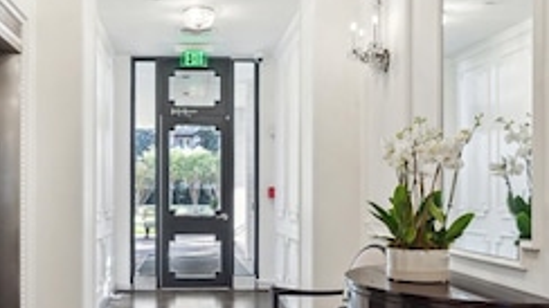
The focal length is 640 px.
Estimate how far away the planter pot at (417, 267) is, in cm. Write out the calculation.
Edge pixels: (385, 263), (449, 267)
True span ≈ 28.4 cm
Apparent span = √((449 - 385)² + (267 - 263)²) = 64 px
Depth = focal length × true span / apparent span = 640 × 28.4 / 64 = 284.0 cm
